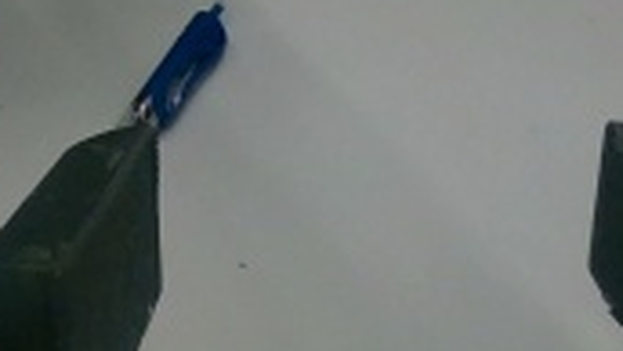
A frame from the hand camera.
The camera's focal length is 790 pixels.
What is the depth value of the spot at [45, 280]? (Unit: cm)
Answer: 6.6 centimetres
How far from the camera would you say the pen is? (Unit: cm)
Answer: 26.2 centimetres
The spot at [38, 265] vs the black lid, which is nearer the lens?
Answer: Can't see any black lid
